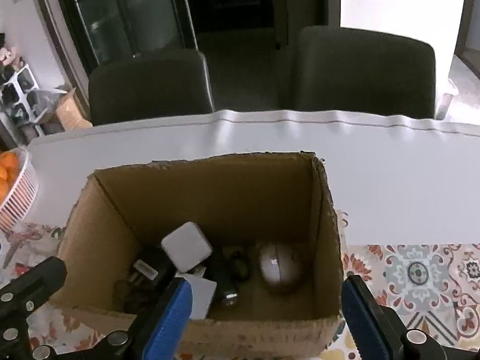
Packing a shelf left to right in the order shown in the photo, does the grey mouse located at column 280, row 266 go in after or before the white square charger located at column 186, row 247?
[A] before [B] after
B
A bar sliding in from the left side of the image would reach which one last, the grey mouse located at column 280, row 266 or the white square charger located at column 186, row 247?
[A] the grey mouse [B] the white square charger
A
